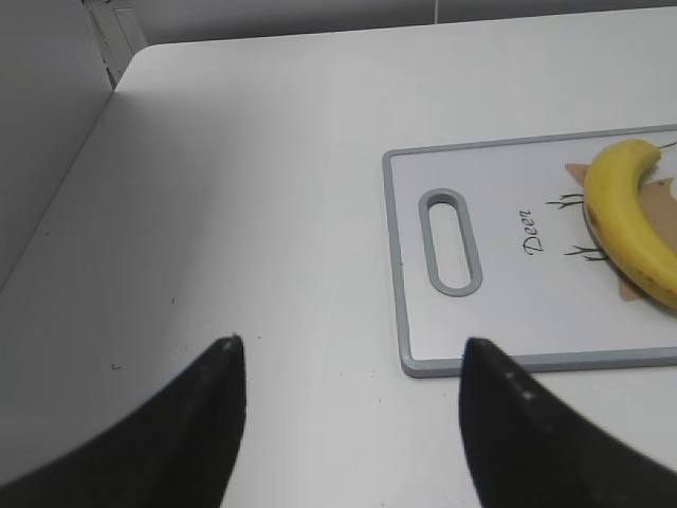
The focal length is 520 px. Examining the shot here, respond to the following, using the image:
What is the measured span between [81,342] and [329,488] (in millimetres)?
220

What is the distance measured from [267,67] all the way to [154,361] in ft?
1.232

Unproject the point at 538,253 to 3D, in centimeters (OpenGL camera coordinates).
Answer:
(15.3, -1.3, -39.9)

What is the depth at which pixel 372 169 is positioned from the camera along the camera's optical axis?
48.4 cm

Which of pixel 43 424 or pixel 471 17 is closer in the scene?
pixel 43 424

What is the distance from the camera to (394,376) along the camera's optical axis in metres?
0.355

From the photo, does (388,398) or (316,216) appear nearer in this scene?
(388,398)

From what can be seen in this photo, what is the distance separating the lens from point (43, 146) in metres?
0.496

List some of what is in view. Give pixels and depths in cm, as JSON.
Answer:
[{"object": "board", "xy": [497, 307], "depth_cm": 37.4}]

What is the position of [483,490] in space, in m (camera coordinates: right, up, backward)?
(0.029, -0.050, -0.104)

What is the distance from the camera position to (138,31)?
2.364ft

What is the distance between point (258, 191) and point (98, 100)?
0.811 ft

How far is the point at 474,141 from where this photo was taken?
0.493 metres

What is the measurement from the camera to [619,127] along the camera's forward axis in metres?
0.484

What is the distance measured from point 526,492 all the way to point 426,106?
0.490m

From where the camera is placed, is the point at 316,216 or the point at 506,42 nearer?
the point at 316,216

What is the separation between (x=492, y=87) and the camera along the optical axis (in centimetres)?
54.4

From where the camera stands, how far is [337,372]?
1.185 feet
